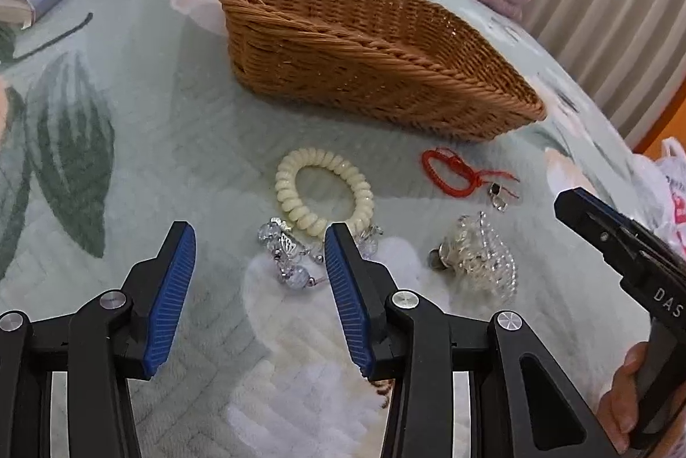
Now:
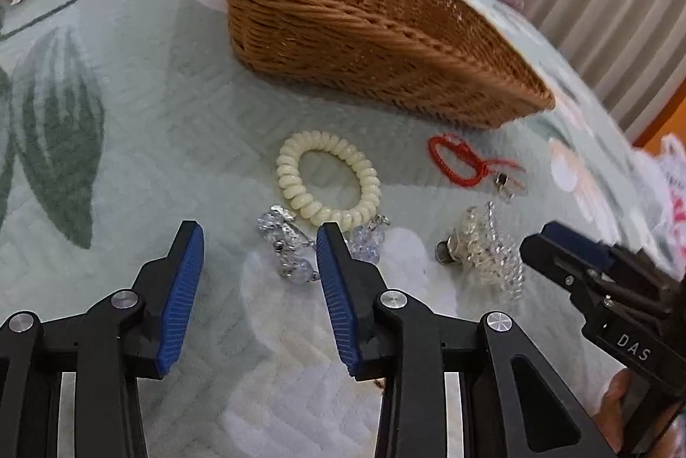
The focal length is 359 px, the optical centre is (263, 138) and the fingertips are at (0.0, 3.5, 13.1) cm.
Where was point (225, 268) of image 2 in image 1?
[227, 275]
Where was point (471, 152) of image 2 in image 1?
[464, 164]
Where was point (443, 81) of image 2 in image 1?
[434, 97]
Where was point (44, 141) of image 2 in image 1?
[58, 159]
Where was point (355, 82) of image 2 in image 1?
[350, 101]
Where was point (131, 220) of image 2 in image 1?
[140, 232]
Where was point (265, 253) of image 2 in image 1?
[265, 261]
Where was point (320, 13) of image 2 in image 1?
[314, 38]
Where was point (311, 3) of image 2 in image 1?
[305, 29]
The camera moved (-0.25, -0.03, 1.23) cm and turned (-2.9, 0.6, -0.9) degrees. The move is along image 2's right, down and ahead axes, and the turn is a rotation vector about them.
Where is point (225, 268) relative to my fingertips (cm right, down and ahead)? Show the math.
Same point in image 1: (227, 275)
Lens distortion: too large to triangulate
Depth by eye ≈ 12.6 cm
Right of the camera ≈ -1.4 cm
Down from the camera ≈ 4.8 cm
Offset = (right, down, depth) - fingertips = (-1.4, 4.8, 12.6) - (0.0, 3.5, 13.1) = (-1.4, 1.3, -0.5) cm
Would the fingertips close on that exact spot? maybe
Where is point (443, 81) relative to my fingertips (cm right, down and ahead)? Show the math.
Same point in image 1: (434, 97)
Lens distortion: too large to triangulate
Depth by eye ≈ 20.3 cm
Right of the camera ≈ 11.3 cm
Down from the camera ≈ -3.6 cm
Offset = (right, down, depth) - fingertips = (11.3, -3.6, 20.3) - (0.0, 3.5, 13.1) = (11.3, -7.1, 7.2) cm
Would the fingertips close on that exact spot? no
